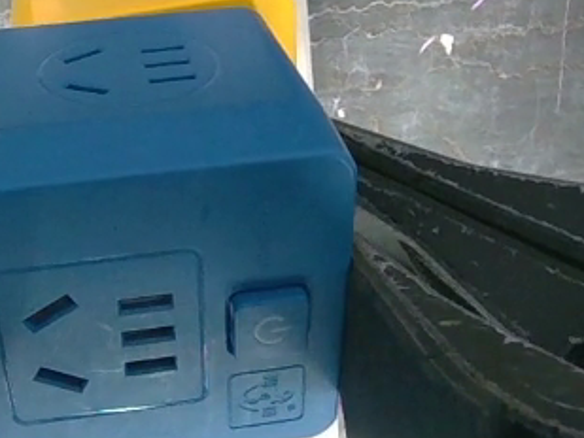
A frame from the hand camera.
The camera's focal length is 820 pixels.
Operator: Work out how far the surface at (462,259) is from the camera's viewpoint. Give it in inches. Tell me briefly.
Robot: About 5.9 inches.
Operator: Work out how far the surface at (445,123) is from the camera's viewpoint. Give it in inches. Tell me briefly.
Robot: About 11.9 inches.
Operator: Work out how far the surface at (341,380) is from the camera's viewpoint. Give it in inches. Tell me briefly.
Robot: About 5.8 inches.
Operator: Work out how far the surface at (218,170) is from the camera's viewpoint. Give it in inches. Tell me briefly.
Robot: About 4.4 inches.
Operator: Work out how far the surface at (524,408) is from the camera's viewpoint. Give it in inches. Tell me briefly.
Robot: About 3.1 inches.
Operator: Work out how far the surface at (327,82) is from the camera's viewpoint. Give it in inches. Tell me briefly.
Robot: About 11.0 inches.
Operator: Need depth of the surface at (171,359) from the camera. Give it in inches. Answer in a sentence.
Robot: The camera is 5.0 inches from the surface at (171,359).
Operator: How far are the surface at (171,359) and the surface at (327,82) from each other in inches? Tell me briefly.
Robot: 6.7 inches or so.
